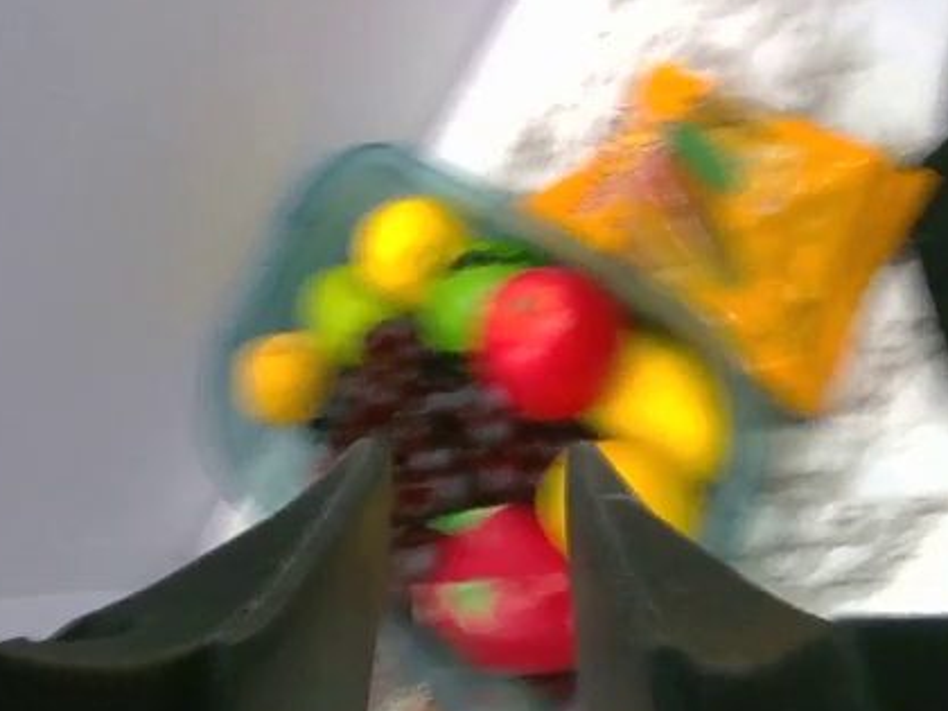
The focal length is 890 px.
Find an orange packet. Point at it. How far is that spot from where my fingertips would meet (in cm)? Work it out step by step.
Where the fingertips would meet: pixel (475, 461), depth ≈ 14.9 cm
Orange packet: pixel (766, 215), depth ≈ 42.9 cm
Ahead = object depth - fingertip depth = 42.9 - 14.9 = 28.0 cm
Right of the fingertips ≈ 12.9 cm
Down from the fingertips ≈ -8.4 cm
Distance = sqrt(ahead^2 + right^2 + down^2) = sqrt(28.0^2 + 12.9^2 + (-8.4)^2) = 32.0 cm
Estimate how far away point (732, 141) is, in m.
0.45
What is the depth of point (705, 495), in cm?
44.0
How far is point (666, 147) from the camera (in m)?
0.47
